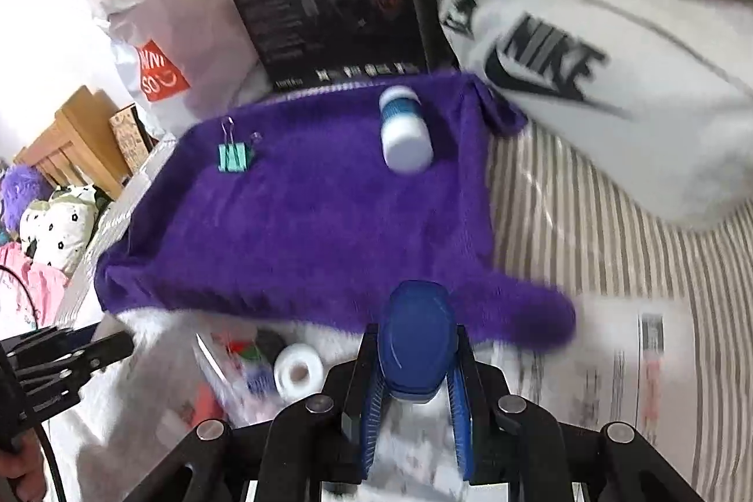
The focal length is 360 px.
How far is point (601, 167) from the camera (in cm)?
22.6
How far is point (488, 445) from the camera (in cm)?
6.7
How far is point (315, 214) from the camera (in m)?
0.260
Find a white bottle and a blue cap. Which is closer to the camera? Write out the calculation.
White bottle: pixel (406, 141), depth ≈ 24.2 cm
Blue cap: pixel (419, 343), depth ≈ 9.2 cm
Compare the depths: 9.2 < 24.2
Answer: blue cap
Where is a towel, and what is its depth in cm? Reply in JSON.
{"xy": [309, 235], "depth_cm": 24.9}
